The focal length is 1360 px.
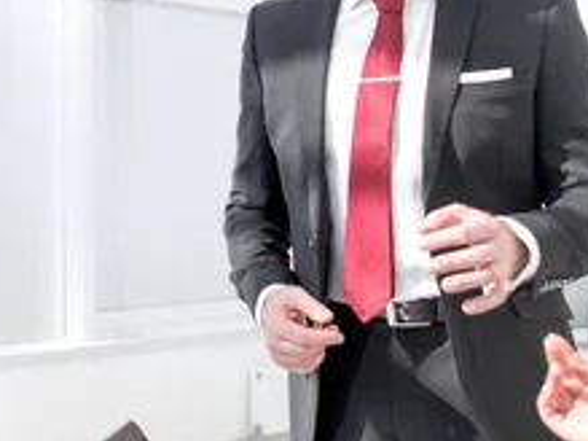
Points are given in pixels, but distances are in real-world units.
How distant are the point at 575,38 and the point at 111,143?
4.23 meters

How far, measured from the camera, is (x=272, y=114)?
2.14m

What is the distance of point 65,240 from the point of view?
5.92 metres

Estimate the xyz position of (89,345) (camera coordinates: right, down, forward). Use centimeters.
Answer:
(-87, 54, 577)

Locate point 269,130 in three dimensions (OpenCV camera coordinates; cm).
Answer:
(-4, -14, 215)

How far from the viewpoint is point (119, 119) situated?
20.3 feet

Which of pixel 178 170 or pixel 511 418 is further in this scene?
pixel 178 170

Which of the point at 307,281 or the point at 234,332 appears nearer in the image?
the point at 307,281

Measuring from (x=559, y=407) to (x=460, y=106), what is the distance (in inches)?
27.7

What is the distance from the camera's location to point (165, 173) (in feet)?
21.1

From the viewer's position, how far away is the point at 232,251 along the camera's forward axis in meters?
2.19

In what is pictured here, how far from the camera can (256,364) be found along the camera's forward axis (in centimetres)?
668

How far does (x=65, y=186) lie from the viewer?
5911 mm

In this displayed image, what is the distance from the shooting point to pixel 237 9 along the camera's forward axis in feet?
22.6

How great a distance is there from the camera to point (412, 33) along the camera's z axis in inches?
82.5

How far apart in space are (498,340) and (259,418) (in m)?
4.77

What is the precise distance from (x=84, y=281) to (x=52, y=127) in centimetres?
69

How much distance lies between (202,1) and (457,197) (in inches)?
188

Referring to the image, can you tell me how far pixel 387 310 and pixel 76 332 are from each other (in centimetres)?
410

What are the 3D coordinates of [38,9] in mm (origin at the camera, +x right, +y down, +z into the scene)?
(-1102, -915, 5795)
